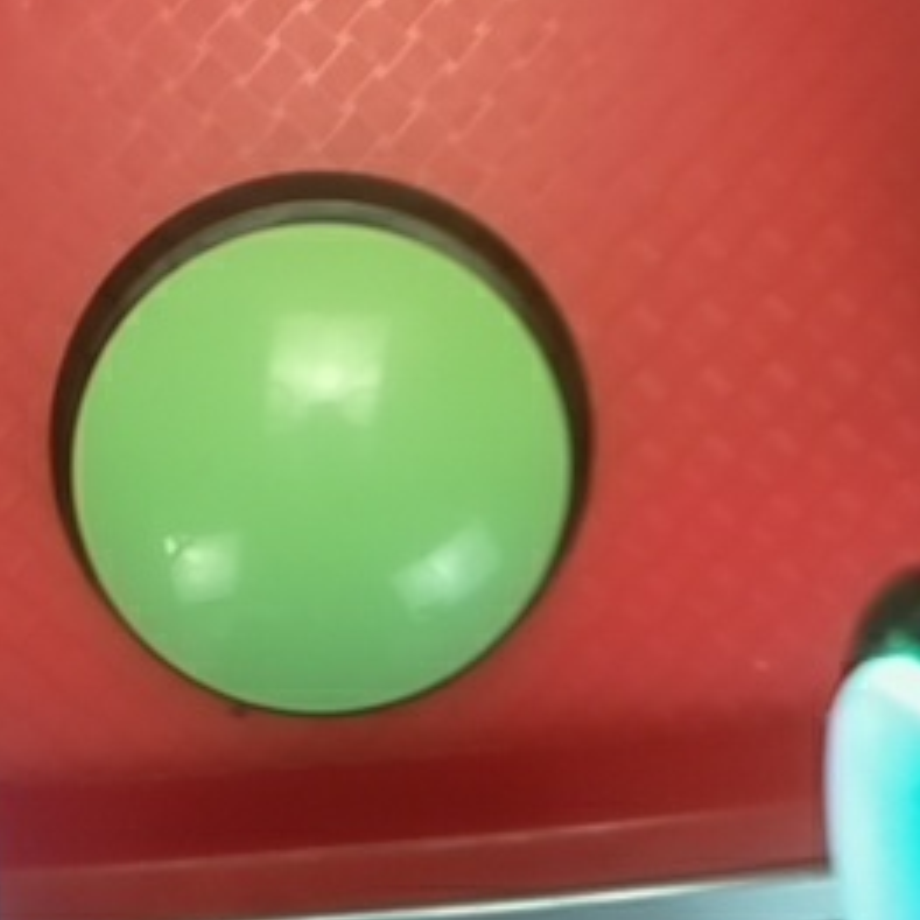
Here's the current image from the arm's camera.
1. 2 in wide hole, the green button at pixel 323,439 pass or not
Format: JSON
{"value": false}
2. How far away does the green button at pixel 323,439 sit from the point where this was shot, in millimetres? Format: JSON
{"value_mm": 159}
